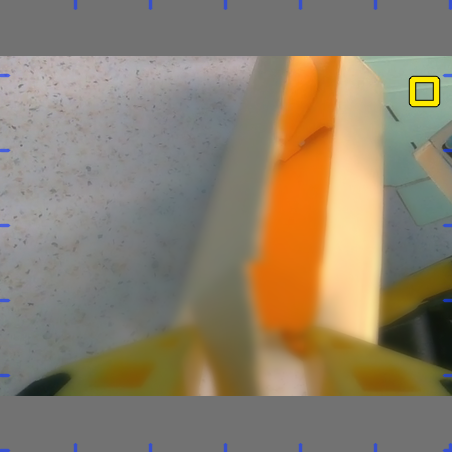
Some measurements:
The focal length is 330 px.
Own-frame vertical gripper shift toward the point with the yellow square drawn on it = up
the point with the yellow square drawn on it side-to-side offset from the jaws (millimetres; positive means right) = 177
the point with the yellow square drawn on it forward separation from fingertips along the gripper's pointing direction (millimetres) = 300
